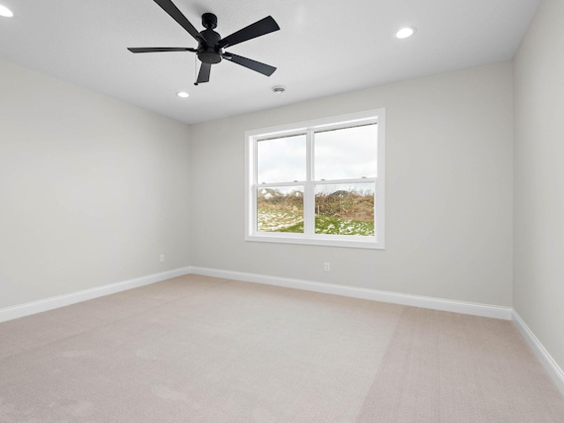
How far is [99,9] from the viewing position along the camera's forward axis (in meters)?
2.29

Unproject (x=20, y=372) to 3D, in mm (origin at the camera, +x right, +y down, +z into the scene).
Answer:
(-1812, 1118, 2033)

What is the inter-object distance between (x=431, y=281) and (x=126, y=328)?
3.30m

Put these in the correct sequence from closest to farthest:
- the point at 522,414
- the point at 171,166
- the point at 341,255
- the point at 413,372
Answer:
the point at 522,414
the point at 413,372
the point at 341,255
the point at 171,166

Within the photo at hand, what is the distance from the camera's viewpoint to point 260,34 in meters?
2.16

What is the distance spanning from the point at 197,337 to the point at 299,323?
100cm

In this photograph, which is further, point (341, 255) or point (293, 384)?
point (341, 255)

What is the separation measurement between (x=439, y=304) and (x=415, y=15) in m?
2.90

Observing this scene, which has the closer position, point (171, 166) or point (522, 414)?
point (522, 414)

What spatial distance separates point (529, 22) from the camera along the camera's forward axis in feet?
8.40

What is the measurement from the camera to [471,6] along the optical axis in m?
2.36

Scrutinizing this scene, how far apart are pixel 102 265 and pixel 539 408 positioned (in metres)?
4.48

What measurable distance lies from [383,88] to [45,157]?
408 centimetres

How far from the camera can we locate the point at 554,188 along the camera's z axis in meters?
2.11

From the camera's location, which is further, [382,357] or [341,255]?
[341,255]

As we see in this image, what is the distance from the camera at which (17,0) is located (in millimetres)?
2171

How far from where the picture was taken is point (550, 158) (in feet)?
7.16

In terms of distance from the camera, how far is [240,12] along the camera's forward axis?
2.35m

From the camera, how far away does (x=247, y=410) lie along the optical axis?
170 cm

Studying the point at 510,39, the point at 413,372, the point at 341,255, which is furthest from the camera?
the point at 341,255

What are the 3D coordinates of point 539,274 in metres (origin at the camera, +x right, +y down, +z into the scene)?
(1.99, 0.49, 2.43)

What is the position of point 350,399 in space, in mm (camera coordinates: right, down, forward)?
(404, 1121, 1825)

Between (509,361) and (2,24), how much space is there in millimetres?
4846
